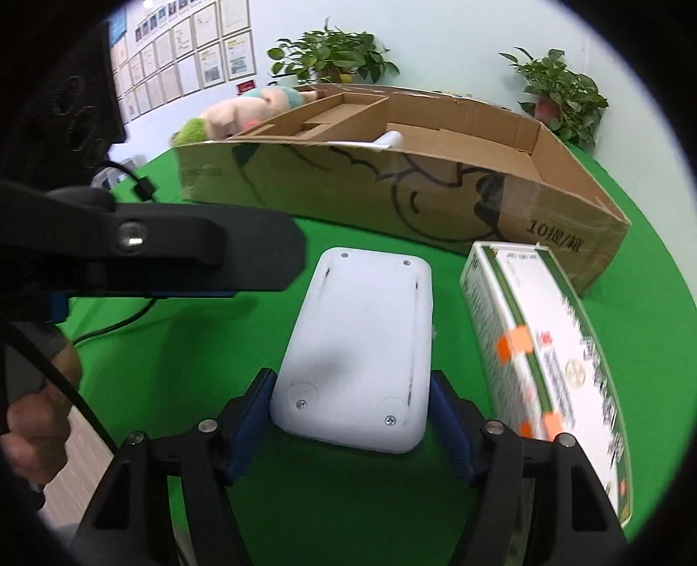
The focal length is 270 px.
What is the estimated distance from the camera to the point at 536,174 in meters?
0.285

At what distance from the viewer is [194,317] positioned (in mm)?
155

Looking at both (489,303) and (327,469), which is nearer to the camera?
(327,469)

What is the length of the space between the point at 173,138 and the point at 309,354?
0.279 m

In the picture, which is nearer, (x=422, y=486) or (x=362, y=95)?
(x=422, y=486)

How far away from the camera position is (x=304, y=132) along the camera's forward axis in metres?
0.267

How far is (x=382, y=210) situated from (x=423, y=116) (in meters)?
0.338

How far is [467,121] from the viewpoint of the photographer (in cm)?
34.7

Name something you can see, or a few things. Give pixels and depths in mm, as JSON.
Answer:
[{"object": "plush toy", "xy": [243, 113], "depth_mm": 199}, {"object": "green cloth", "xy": [174, 370], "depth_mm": 131}, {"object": "long open cardboard box", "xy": [392, 187], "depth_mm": 163}]

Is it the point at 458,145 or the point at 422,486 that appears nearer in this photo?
the point at 422,486

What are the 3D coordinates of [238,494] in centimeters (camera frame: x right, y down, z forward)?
(-5.3, 9.0, 9.2)

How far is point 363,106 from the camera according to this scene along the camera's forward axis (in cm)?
32.0

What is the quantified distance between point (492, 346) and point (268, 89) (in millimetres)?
338

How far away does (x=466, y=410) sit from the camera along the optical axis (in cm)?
8.4

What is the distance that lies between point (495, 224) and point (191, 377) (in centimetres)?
21.0

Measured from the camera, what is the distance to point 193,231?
4.2cm

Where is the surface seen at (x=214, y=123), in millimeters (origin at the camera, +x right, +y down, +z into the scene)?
(-130, -168, 188)

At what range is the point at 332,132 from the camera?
7.65 inches
